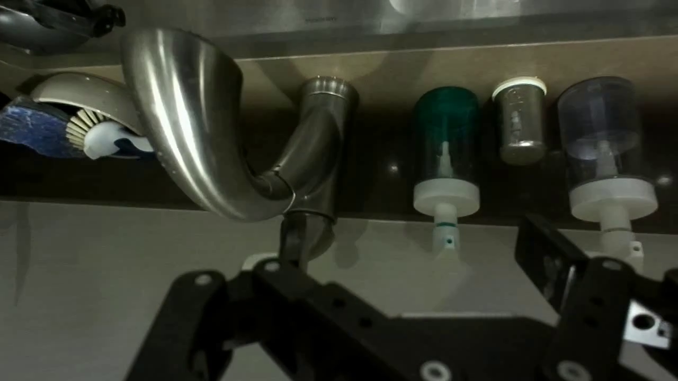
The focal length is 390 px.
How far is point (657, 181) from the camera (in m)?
0.392
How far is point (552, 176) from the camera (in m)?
0.401
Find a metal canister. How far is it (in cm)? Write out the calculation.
Pixel: (522, 119)
Edge pixels: (519, 76), (519, 165)
Apparent span = 165 − 76 = 89 px
True span ≈ 8.1 cm
Distance = focal length × true span / apparent span = 390 × 8.1 / 89 = 35.5 cm
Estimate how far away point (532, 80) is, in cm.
35.2
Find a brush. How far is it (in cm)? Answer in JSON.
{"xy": [108, 141], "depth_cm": 44.8}
